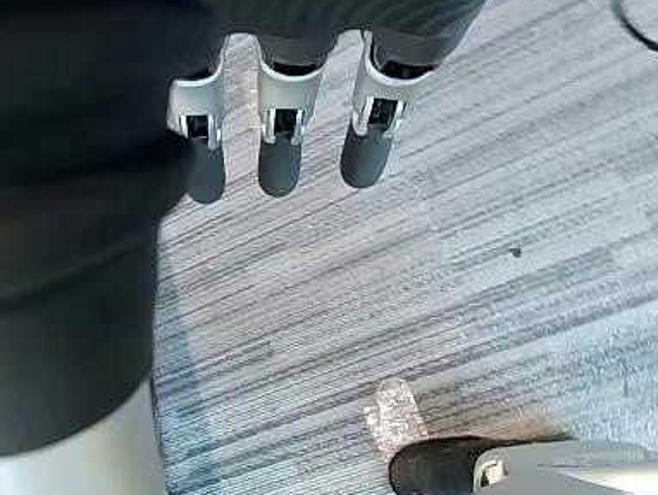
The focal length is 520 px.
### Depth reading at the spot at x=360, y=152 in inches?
6.5 inches

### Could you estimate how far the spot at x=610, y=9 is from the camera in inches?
26.1 inches

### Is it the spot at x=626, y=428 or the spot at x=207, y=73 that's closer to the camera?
the spot at x=207, y=73

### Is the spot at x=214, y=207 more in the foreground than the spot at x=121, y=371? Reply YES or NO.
NO

